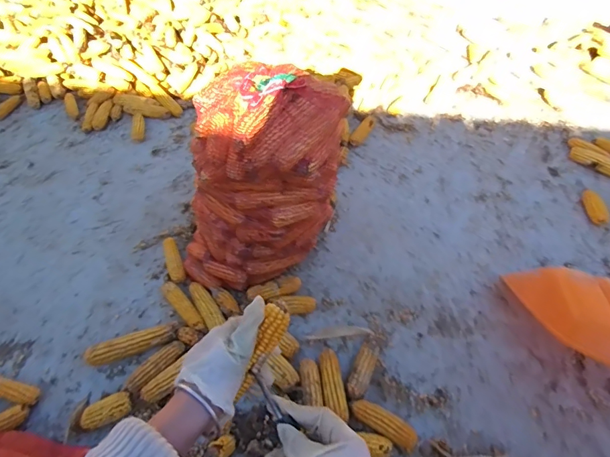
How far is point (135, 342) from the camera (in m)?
0.953
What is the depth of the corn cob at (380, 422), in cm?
85.7
